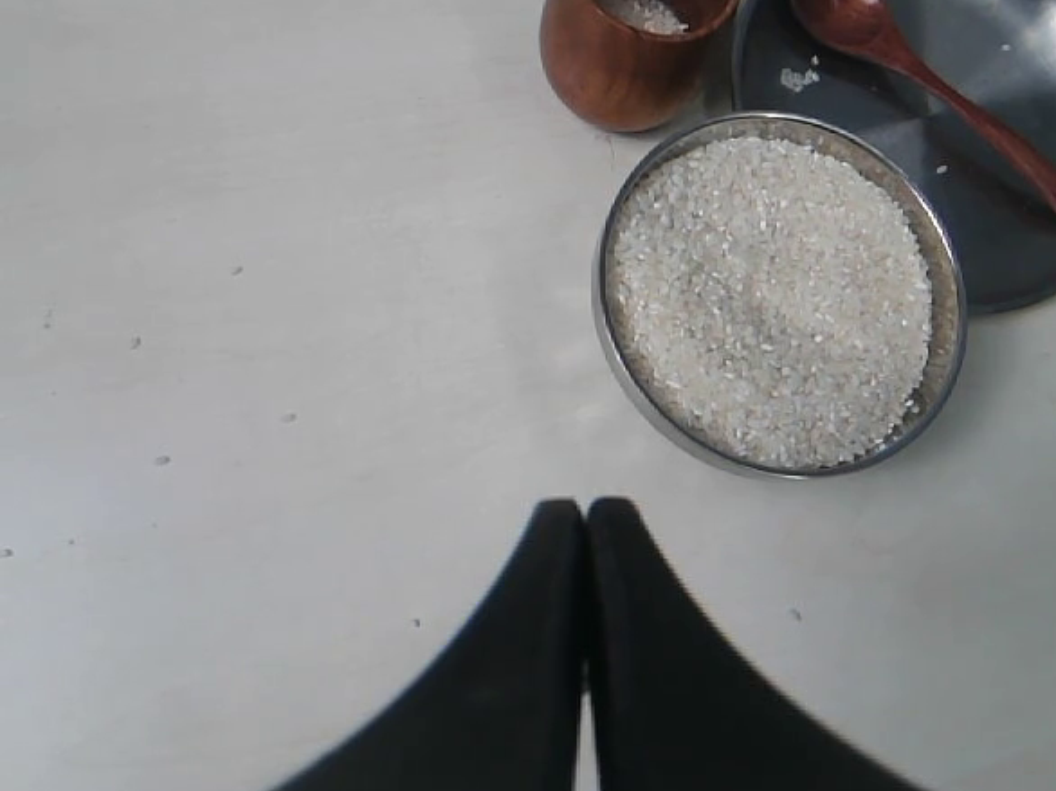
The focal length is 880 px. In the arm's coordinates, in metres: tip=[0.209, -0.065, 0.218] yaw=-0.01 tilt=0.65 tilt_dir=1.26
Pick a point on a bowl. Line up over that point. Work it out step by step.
Bowl: pixel (943, 357)
Going straight down, the gripper lands at: (447, 563)
Offset right in the picture: about 0.171 m
Offset up in the picture: about 0.074 m
Picture right, in the arm's axes = (cos(yaw), sin(yaw)) = (cos(-0.01), sin(-0.01)) = (1.000, -0.010)
Picture up, in the arm's axes = (-sin(yaw), cos(yaw)) = (0.010, 1.000)
Move = offset right * picture right + offset up * picture up = 0.171 * (1.000, -0.010) + 0.074 * (0.010, 1.000) = (0.172, 0.072) m
Goal = tip + move = (0.209, -0.065) + (0.172, 0.072) = (0.381, 0.007) m
Length of the move = sqrt(0.172^2 + 0.072^2) = 0.186 m
Lined up before the move (within 0.02 m)? 0.186 >= 0.02, so no
